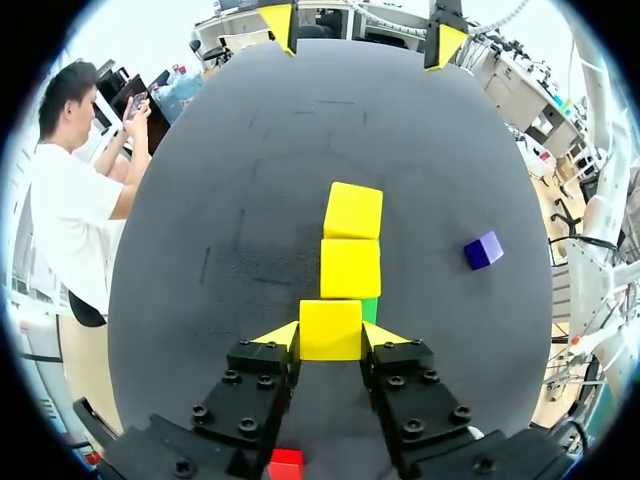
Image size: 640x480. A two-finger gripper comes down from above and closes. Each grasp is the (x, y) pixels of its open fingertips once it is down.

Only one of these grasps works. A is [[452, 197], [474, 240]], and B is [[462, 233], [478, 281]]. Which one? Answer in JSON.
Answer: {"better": "B", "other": "finger_hits_object"}

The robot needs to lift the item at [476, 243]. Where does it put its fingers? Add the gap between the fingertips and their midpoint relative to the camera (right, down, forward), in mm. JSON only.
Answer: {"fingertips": [[471, 284], [488, 229]], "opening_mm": 78, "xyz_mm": [172, 12, 194]}

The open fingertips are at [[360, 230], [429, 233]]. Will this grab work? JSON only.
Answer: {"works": false, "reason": "finger_hits_object"}

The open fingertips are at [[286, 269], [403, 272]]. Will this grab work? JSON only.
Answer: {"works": true}

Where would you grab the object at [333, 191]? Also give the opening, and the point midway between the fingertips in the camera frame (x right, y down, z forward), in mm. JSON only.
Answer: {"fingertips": [[306, 248], [385, 254]], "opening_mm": 53, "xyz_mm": [11, 4, 140]}

